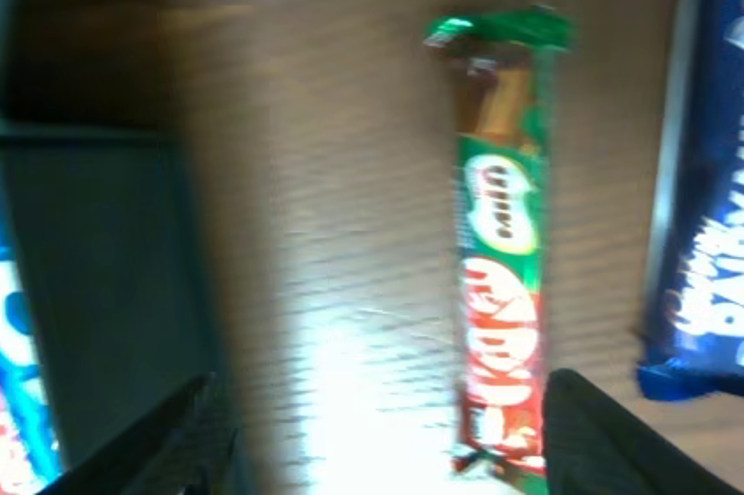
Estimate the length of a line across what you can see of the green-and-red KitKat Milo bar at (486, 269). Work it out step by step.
Actual size: about 13.0 cm
Endpoints: (477, 460), (499, 12)
Apparent size = sqrt((499 - 477)^2 + (460 - 12)^2) = 449 px
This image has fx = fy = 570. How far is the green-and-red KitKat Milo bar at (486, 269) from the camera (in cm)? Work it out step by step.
Distance from the camera = focal length * actual size / apparent size = 570 * 13.0 / 449 = 16.5 cm
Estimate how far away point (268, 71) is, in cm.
18.2
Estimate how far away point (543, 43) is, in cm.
15.7
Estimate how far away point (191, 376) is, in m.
0.177
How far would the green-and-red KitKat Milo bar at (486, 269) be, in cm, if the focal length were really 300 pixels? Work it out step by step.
Distance from the camera = focal length * actual size / apparent size = 300 * 13.0 / 449 = 8.7 cm
